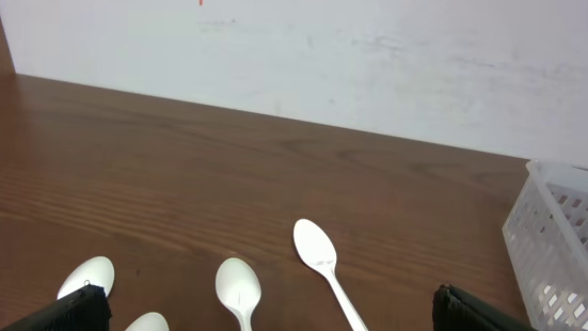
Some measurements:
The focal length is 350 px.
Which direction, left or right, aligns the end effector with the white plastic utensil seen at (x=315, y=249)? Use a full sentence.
Relative to my fingers, the white plastic utensil seen at (x=315, y=249) is on my right.
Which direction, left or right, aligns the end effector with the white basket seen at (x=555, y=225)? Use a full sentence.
Relative to my fingers, the white basket is on my right.
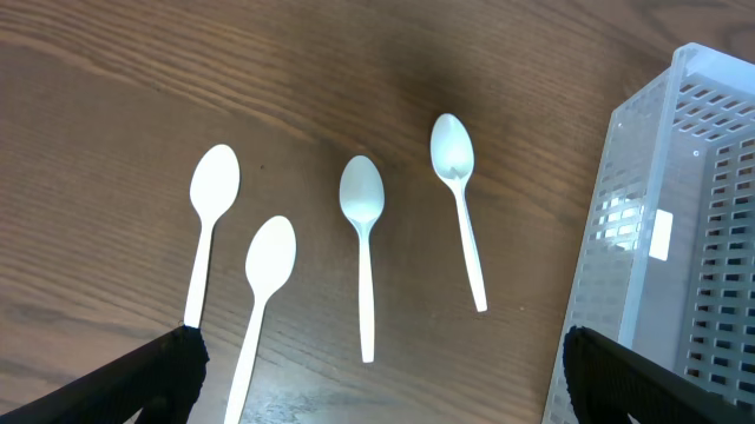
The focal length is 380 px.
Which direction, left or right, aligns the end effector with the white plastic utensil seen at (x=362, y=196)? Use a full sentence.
Relative to my fingers, the white plastic utensil seen at (x=362, y=196) is on my left.
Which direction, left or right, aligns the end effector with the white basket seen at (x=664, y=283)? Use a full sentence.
Relative to my fingers, the white basket is on my right.
